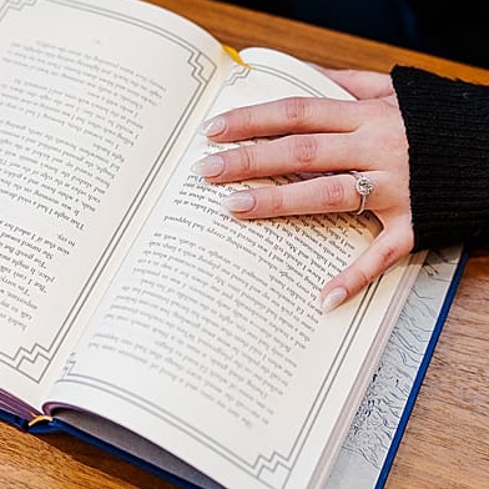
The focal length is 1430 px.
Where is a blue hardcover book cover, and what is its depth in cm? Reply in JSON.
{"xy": [121, 265], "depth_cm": 69.6}
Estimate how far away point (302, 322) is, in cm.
68.0
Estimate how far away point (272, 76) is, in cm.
75.0
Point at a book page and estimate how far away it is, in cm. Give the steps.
Pixel: (236, 327)
Edge pixels: (213, 480), (277, 54)
Size in pixels = sqrt((277 - 213)**2 + (480 - 54)**2) = 431 px
True size ~ 20.1 cm
Depth = focal length * true size / size in pixels = 1430 * 20.1 / 431 = 66.7 cm
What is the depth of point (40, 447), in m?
0.688
